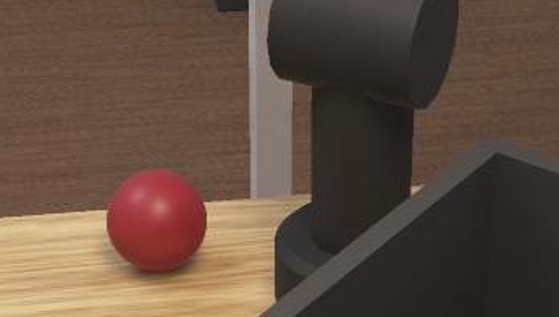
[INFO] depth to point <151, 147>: 2497 mm
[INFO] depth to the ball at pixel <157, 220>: 754 mm
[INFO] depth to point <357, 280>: 574 mm
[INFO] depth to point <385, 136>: 699 mm
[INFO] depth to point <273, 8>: 681 mm
